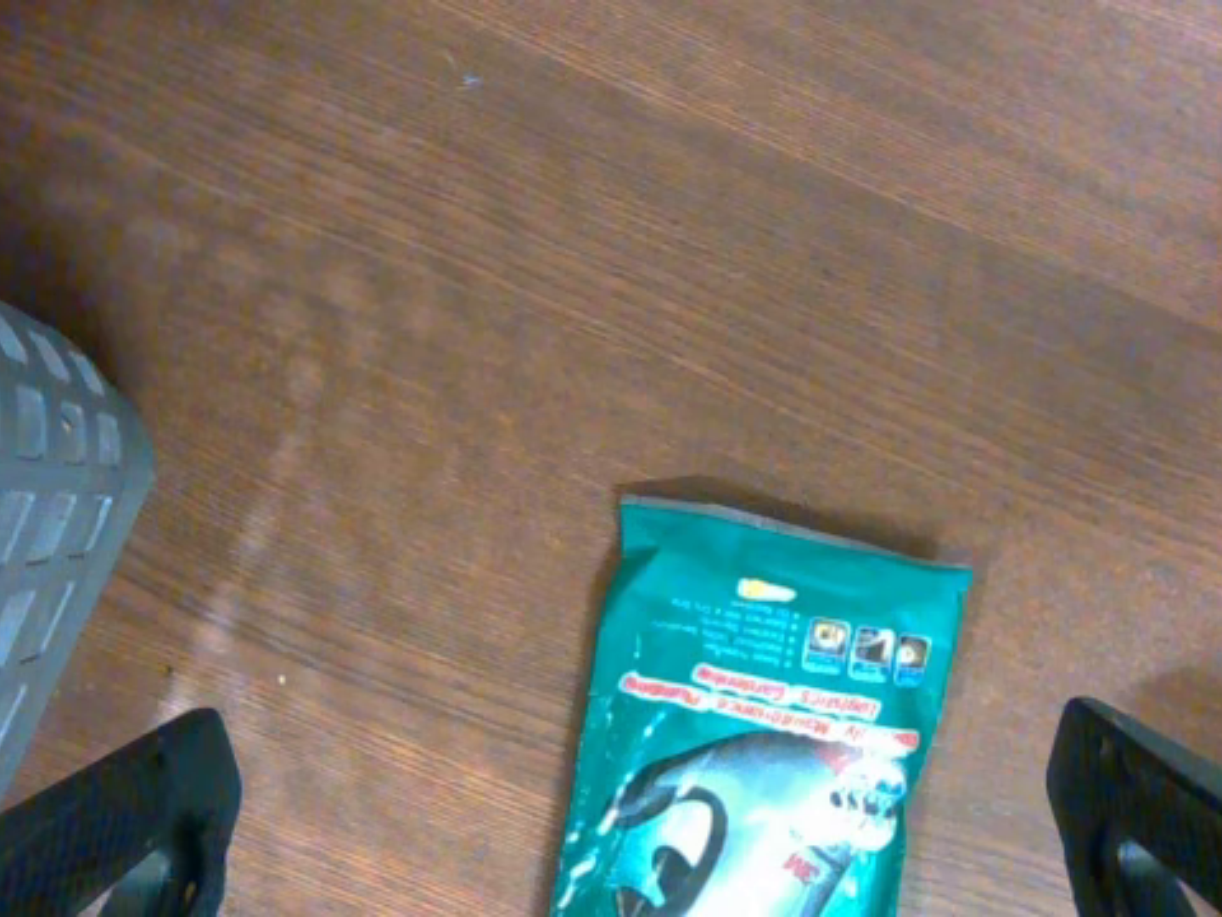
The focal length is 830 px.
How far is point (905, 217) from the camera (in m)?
0.355
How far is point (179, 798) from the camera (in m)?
0.084
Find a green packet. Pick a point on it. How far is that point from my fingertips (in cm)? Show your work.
Where the fingertips would meet: at (641, 752), depth: about 9.5 cm
Green packet: at (780, 627), depth: about 31.3 cm
Ahead = object depth - fingertip depth = 31.3 - 9.5 = 21.8 cm
Right of the fingertips: about 5.0 cm
Down from the fingertips: about 3.0 cm
Straight-line distance = sqrt(ahead^2 + right^2 + down^2) = sqrt(21.8^2 + 5.0^2 + 3.0^2) = 22.6 cm
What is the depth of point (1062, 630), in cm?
34.3
